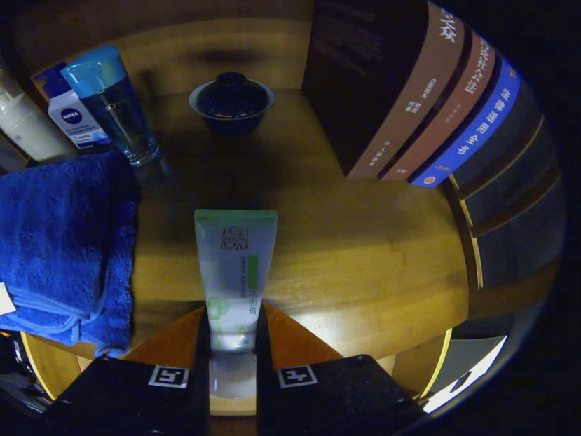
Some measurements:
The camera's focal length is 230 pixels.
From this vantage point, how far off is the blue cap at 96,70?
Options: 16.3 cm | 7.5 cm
7.5 cm
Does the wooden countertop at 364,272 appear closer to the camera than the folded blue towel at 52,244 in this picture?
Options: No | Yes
No
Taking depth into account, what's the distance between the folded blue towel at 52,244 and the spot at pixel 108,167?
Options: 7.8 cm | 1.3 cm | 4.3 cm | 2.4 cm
7.8 cm
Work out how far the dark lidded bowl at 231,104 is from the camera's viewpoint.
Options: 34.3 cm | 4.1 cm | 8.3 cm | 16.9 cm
16.9 cm
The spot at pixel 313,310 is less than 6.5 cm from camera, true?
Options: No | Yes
No
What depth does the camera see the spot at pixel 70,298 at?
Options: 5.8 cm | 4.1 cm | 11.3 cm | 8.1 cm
8.1 cm
